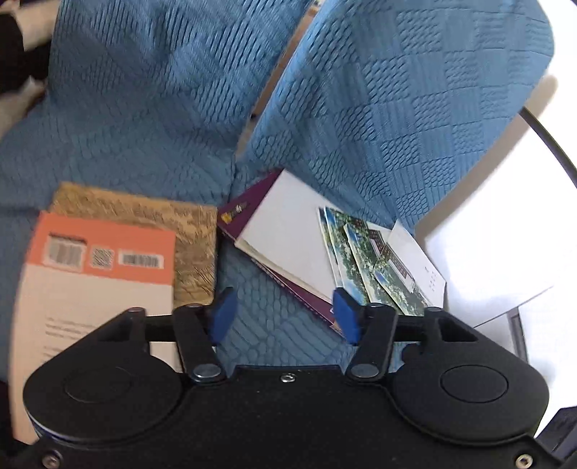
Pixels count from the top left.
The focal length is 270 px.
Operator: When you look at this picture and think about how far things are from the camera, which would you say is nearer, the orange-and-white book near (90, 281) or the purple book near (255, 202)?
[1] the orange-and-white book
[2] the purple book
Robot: [1]
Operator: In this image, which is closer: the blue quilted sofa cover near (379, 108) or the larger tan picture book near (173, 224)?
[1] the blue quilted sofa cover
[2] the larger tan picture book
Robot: [2]
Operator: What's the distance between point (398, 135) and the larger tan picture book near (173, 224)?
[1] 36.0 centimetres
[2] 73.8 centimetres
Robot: [1]
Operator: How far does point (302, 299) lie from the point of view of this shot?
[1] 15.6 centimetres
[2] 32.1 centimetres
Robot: [2]
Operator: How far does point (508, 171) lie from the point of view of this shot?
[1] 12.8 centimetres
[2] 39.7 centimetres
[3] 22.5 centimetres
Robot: [2]
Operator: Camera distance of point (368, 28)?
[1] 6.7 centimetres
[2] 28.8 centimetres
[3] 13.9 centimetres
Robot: [2]
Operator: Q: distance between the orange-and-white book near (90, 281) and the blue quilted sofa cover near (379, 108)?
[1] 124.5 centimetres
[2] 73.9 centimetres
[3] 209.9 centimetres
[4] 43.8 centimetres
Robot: [4]
